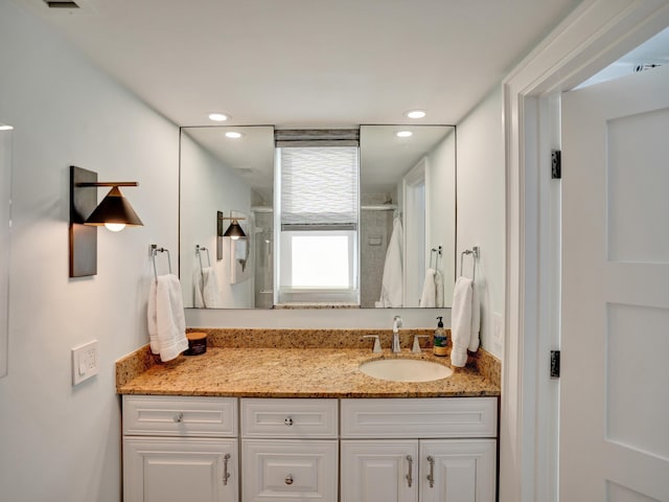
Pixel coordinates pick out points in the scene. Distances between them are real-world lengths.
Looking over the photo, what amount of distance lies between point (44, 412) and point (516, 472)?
1721 mm

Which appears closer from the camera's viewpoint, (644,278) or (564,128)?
(644,278)

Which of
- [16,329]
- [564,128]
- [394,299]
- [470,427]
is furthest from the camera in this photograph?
[394,299]

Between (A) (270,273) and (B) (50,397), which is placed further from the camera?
(A) (270,273)

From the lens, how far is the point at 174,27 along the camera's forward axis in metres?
1.23

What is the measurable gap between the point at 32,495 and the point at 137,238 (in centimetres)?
104

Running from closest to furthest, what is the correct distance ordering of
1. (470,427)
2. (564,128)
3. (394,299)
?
(564,128) → (470,427) → (394,299)

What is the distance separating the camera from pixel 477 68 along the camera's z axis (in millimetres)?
1508

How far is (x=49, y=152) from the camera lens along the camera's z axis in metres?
1.25

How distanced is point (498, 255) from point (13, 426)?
6.05 feet

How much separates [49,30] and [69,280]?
85 centimetres

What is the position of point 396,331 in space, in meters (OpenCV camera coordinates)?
(0.36, 0.46, 2.12)

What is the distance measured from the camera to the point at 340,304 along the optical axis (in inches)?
88.4

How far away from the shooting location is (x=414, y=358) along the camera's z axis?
2053 millimetres

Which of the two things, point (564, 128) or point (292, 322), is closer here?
point (564, 128)

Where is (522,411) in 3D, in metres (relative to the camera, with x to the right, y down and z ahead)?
(0.73, 0.62, 1.43)

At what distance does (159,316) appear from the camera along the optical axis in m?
1.82

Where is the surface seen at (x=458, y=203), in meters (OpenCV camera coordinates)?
(0.73, -0.28, 2.17)

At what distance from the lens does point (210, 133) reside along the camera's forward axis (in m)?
2.25

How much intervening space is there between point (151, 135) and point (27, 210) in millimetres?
898

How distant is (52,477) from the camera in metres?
1.26

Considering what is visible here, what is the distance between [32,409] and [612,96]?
7.03 feet

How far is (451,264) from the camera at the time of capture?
221 cm
